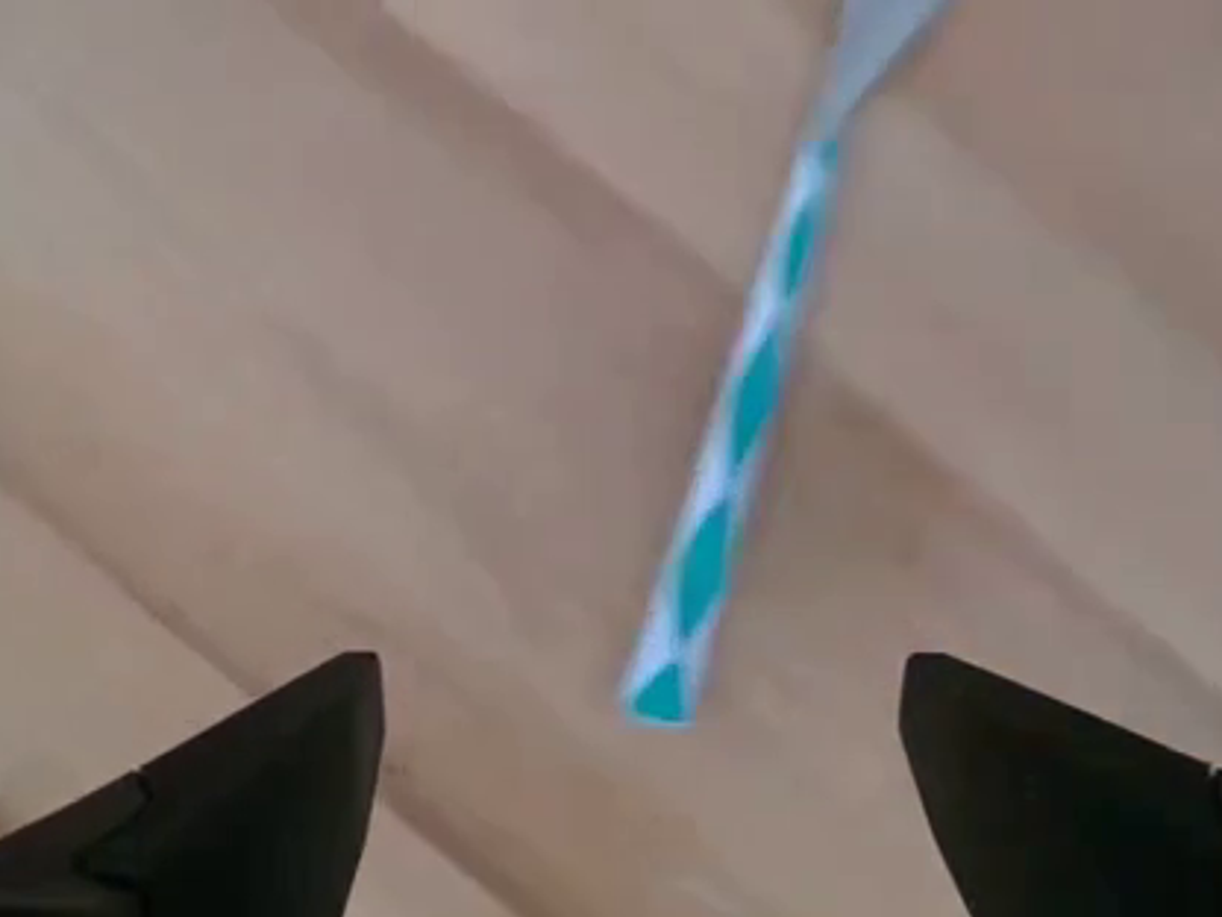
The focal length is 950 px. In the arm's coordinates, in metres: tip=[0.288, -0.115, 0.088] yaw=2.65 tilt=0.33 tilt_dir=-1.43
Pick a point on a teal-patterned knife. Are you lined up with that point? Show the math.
Teal-patterned knife: pixel (721, 512)
Spot straight below the gripper: (697, 596)
Offset right in the image: about 0.004 m
Offset up in the image: about 0.017 m
Image right, in the arm's axes = (cos(yaw), sin(yaw)) = (cos(2.65), sin(2.65)) = (-0.882, 0.472)
Image up, in the arm's axes = (-sin(yaw), cos(yaw)) = (-0.472, -0.882)
Move = offset right * image right + offset up * image up = 0.004 * (-0.882, 0.472) + 0.017 * (-0.472, -0.882) = (-0.012, -0.013) m
Goal = tip + move = (0.288, -0.115) + (-0.012, -0.013) = (0.276, -0.128) m
Distance to move = sqrt((-0.012)^2 + (-0.013)^2) = 0.018 m
Lined up (within 0.02 m)? 0.018 < 0.02, so yes
